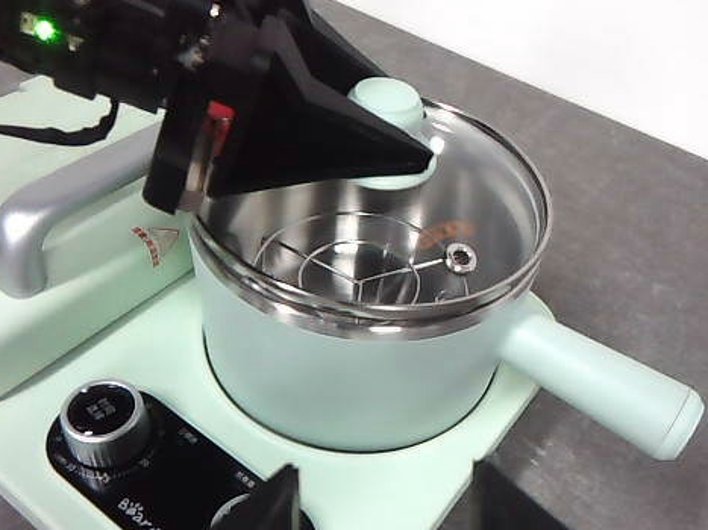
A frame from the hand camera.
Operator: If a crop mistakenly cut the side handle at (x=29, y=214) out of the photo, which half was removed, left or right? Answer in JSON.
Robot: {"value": "left"}
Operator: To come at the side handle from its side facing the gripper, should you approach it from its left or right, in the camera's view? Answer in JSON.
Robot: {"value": "right"}
